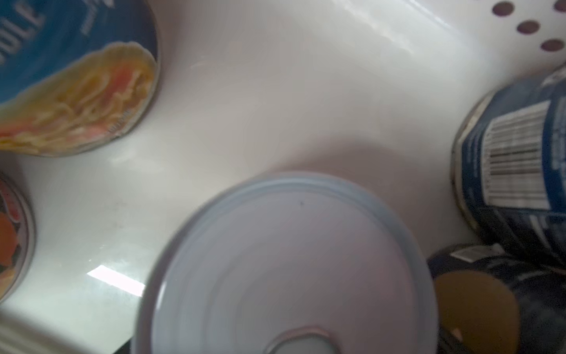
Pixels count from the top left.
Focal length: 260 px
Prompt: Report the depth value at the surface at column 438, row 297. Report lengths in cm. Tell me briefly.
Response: 11.1 centimeters or so.

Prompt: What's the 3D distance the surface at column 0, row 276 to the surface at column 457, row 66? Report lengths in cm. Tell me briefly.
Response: Roughly 22.1 centimeters in a straight line.

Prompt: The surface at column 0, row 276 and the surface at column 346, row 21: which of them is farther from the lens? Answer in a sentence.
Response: That would be the surface at column 346, row 21.

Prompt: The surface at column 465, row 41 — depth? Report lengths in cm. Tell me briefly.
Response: Roughly 13.8 centimeters from the viewpoint.

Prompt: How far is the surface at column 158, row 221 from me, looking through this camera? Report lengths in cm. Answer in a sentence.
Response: The camera is 12.1 centimeters from the surface at column 158, row 221.

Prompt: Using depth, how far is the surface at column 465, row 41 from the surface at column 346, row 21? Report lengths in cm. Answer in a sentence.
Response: It's about 6.5 centimeters.

